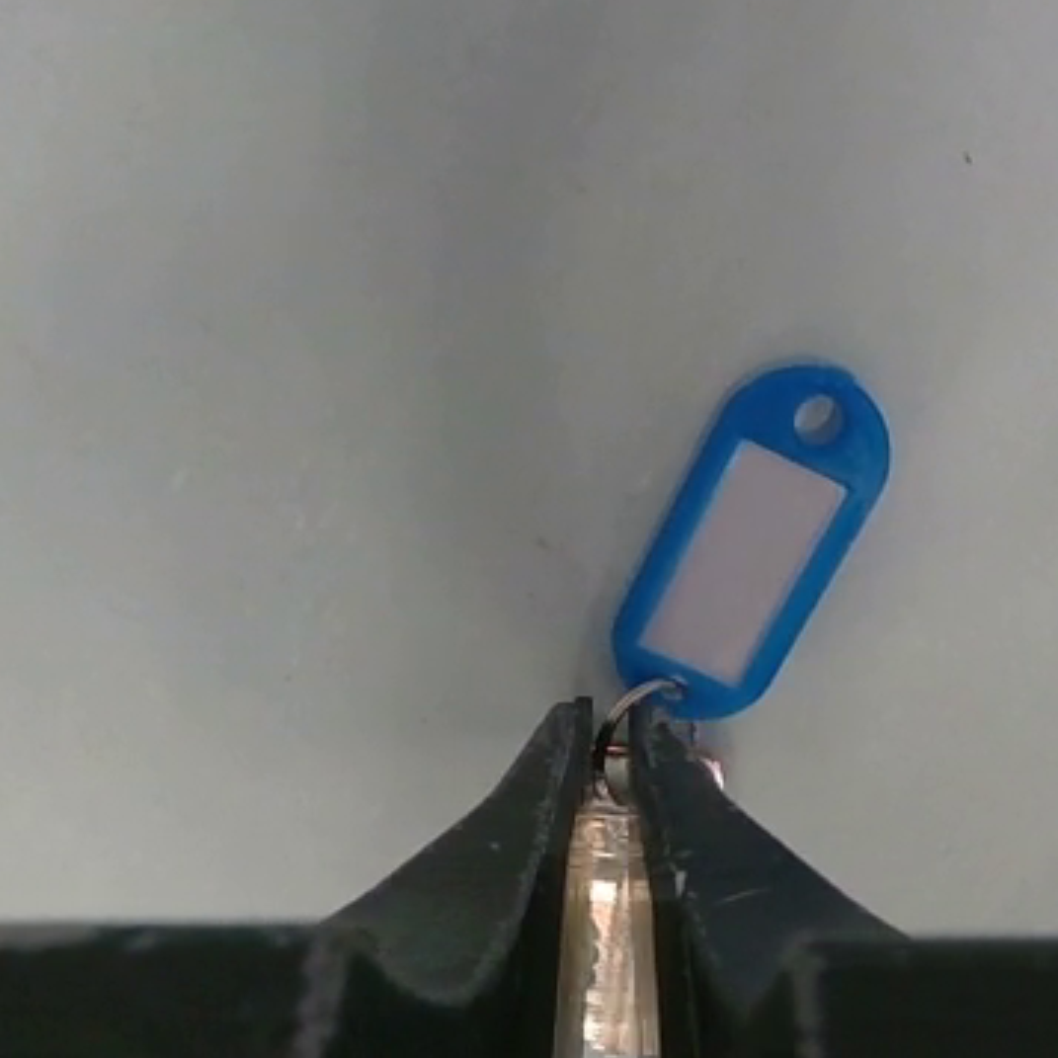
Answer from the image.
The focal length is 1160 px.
Operator: how long the blue-capped key is? A rough figure will do.
Robot: 2 in.
Operator: I'd like the distance from the camera to the blue-capped key. A rough figure will do.
Robot: 6 in.
Operator: Can you estimate how wide the blue-capped key actually is? A rough figure will do.
Robot: 1 in.
